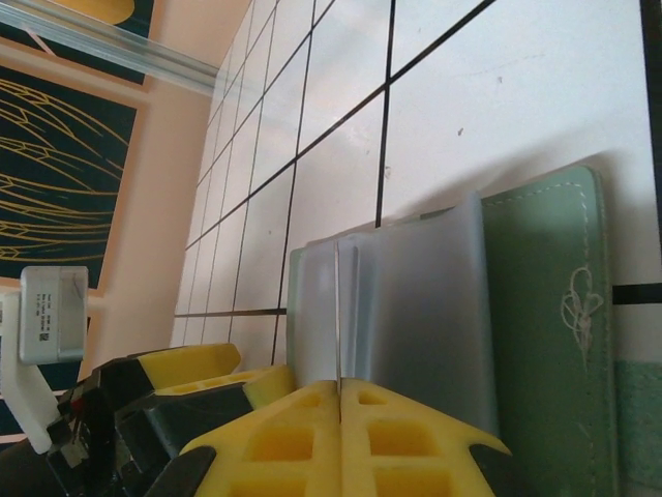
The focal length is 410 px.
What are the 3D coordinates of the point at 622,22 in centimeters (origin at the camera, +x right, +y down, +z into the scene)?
(6.8, -5.3, 9.4)

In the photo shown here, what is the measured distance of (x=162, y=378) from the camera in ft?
0.84

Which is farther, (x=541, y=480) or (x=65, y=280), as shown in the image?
(x=65, y=280)

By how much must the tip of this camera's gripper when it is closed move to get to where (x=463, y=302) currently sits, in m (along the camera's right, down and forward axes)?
(0.034, -0.021, 0.016)

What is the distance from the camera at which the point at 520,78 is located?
11.7 centimetres

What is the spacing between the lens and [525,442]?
9.2cm

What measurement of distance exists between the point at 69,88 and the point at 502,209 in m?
0.74

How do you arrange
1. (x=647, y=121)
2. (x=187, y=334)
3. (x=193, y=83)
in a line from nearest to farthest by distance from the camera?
(x=647, y=121) < (x=187, y=334) < (x=193, y=83)

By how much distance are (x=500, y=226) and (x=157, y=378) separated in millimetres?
229

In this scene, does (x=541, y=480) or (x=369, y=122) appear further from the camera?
(x=369, y=122)

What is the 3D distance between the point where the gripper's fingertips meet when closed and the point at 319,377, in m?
0.08

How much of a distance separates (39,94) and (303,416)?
0.75m

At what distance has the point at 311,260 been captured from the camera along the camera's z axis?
0.19m

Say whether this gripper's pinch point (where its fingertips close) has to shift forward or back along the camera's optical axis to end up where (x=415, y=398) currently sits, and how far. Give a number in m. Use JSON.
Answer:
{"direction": "forward", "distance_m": 0.027}

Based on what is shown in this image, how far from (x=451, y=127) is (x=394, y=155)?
32 millimetres

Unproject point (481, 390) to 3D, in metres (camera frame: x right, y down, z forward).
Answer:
(0.037, 0.034, 0.100)

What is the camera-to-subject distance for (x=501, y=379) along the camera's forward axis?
3.95 inches

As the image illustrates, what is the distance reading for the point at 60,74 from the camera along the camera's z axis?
63.6 centimetres

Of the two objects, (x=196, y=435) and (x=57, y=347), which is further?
(x=57, y=347)

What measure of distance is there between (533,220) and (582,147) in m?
0.02

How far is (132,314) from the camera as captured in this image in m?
0.63

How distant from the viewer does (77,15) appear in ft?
2.06

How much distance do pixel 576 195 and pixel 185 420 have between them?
147 millimetres

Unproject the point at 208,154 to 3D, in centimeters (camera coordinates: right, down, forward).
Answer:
(-17.9, -14.3, 59.7)

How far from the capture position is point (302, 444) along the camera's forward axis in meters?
0.07

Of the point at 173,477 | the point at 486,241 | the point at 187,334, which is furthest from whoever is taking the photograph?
the point at 187,334

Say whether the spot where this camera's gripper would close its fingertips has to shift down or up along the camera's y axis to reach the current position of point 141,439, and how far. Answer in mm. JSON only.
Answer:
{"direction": "down", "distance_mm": 34}
